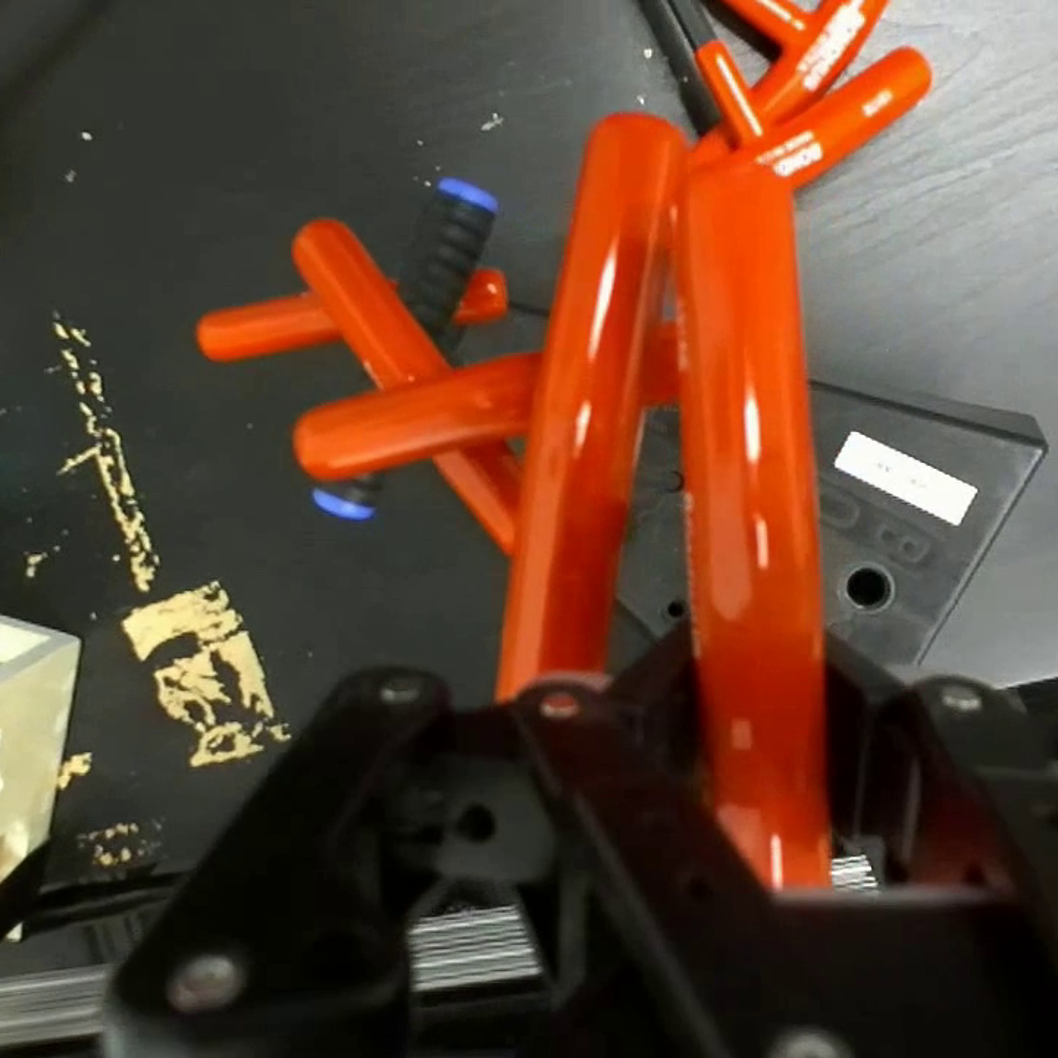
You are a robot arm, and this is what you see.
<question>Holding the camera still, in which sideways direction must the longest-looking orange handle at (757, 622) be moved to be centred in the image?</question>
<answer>left</answer>
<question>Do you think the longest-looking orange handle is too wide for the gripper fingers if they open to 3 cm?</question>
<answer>No.</answer>
